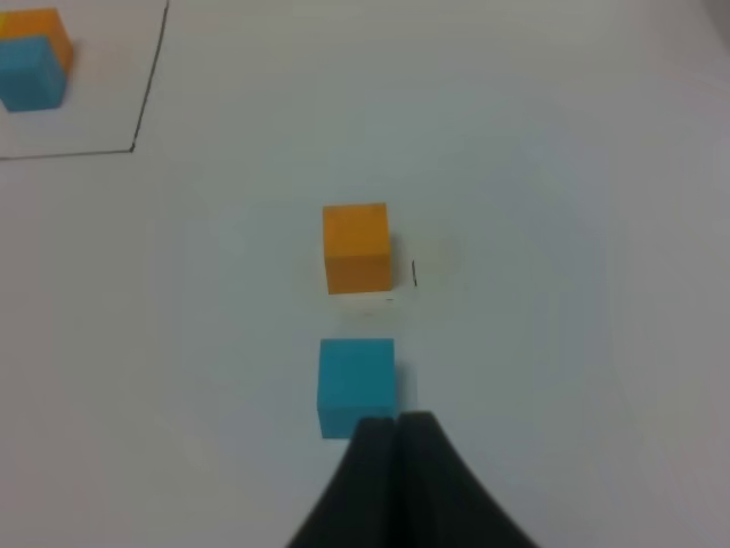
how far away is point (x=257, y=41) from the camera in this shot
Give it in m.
0.590 m.

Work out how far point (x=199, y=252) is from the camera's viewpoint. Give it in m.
0.454 m.

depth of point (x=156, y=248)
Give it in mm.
458 mm.

